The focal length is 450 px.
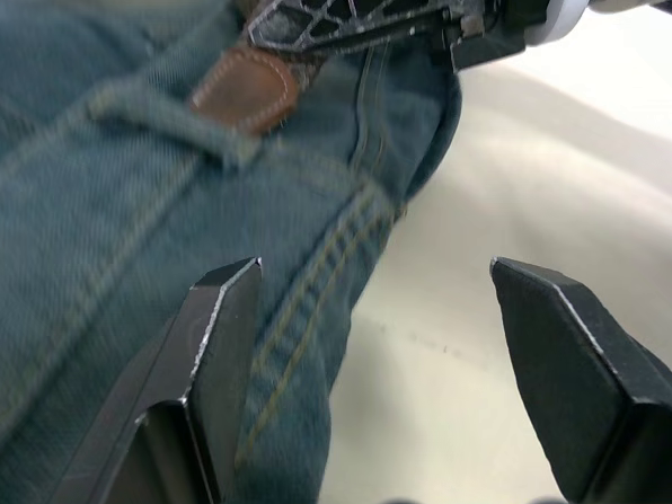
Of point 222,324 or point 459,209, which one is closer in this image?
point 222,324

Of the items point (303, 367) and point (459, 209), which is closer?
point (303, 367)

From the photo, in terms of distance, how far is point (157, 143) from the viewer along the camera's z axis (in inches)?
5.16

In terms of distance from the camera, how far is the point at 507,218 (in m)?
0.20

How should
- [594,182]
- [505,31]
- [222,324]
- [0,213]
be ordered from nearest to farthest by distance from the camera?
[222,324]
[0,213]
[505,31]
[594,182]

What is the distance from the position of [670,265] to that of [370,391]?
0.522ft

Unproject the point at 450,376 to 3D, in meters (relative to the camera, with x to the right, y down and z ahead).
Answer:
(0.036, 0.039, 0.143)

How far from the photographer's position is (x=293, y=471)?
93mm

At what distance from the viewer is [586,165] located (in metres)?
0.24

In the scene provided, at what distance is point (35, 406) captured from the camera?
9.4 cm

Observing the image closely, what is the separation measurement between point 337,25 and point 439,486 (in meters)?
0.14

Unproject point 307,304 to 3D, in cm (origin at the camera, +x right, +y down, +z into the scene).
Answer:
(-0.8, 1.4, 12.2)

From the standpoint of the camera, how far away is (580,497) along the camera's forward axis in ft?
0.23

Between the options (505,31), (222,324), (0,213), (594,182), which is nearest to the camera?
(222,324)

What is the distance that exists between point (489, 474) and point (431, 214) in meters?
0.10

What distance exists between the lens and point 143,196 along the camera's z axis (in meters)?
0.12

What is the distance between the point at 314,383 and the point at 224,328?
48 mm

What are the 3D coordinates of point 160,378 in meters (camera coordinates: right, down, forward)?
(-0.024, 0.017, 0.061)

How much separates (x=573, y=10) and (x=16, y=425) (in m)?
0.19

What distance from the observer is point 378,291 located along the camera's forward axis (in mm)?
153

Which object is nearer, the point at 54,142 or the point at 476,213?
the point at 54,142

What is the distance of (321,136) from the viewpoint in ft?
0.55

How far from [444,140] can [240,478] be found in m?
0.16
